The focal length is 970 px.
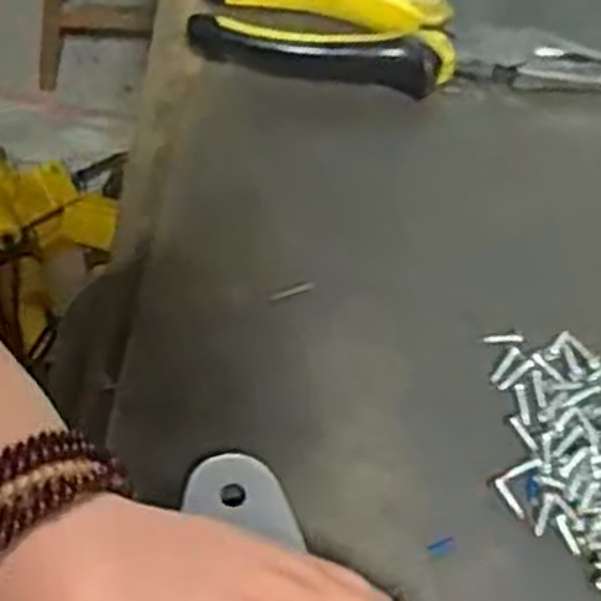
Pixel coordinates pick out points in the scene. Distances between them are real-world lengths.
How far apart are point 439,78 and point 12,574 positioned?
10.25 inches

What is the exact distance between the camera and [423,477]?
0.318m

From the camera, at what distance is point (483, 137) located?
1.280 ft

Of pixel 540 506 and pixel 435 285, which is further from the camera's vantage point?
pixel 435 285

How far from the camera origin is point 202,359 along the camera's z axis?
13.11 inches

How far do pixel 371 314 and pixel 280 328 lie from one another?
33mm

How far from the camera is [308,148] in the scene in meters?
0.381

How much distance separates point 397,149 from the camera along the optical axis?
38.6 centimetres

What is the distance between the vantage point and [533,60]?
39.9 cm

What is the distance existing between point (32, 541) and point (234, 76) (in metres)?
0.224

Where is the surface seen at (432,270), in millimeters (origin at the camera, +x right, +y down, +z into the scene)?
(48, -11, 358)

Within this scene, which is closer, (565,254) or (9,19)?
(565,254)

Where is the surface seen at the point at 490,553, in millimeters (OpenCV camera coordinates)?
(60, 80, 305)

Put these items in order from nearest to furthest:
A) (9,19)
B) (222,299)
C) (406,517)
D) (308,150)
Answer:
(406,517) → (222,299) → (308,150) → (9,19)

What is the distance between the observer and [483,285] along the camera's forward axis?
0.356m

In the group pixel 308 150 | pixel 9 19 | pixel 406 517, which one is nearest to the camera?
pixel 406 517

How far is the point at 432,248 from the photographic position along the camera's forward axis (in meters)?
0.363

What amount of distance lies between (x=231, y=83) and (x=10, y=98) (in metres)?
1.036

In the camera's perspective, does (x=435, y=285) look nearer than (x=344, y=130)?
Yes

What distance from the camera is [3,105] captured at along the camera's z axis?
1.332 metres

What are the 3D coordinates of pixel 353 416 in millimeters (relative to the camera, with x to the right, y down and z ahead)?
(18, 40, 329)

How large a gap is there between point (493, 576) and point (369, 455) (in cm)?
5.5

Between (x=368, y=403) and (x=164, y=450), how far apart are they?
7.2cm
